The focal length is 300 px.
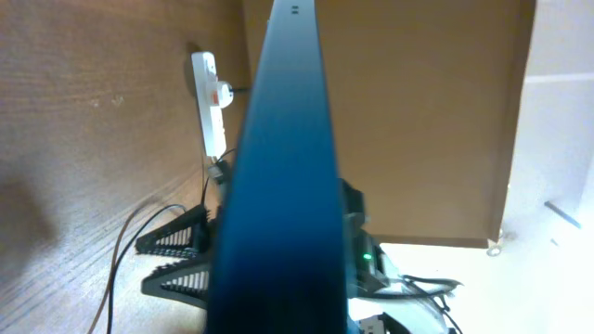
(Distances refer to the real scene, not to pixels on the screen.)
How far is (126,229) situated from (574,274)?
3363 mm

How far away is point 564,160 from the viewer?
2355mm

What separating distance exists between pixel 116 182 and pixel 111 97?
0.341 feet

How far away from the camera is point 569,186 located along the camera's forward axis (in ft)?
7.94

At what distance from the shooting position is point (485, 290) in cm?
285.5

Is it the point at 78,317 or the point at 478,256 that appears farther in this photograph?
the point at 478,256

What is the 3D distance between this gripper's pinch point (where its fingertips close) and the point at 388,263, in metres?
0.35

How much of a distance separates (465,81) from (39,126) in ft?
3.11

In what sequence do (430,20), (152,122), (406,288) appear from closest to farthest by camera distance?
(406,288), (152,122), (430,20)

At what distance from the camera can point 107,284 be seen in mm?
353

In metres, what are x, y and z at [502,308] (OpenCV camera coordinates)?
(1.988, 1.367, 2.888)

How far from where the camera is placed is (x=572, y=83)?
213.8cm

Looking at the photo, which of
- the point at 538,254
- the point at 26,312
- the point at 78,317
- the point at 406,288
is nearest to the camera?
the point at 26,312

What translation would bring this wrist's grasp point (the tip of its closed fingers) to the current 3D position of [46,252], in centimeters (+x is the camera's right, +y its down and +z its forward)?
(-23.6, 4.7, 18.6)

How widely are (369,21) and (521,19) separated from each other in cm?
39.4

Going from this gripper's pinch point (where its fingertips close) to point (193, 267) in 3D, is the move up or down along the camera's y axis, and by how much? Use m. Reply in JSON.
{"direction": "down", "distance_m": 0.053}

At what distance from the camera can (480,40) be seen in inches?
32.22

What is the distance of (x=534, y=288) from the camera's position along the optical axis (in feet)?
9.03

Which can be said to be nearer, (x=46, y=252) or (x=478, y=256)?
(x=46, y=252)

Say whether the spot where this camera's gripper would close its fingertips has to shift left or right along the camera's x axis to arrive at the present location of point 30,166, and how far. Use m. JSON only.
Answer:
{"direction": "left", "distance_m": 0.239}

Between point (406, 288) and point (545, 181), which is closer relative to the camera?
point (406, 288)

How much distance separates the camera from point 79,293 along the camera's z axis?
12.38 inches

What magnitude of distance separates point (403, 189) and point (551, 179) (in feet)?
7.33

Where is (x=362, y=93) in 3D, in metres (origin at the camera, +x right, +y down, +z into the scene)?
(0.196, -0.225, 0.912)

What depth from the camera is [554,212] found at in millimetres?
2486

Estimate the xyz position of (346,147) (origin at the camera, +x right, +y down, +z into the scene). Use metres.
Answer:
(0.159, -0.063, 0.976)

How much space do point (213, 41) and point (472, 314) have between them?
3476mm
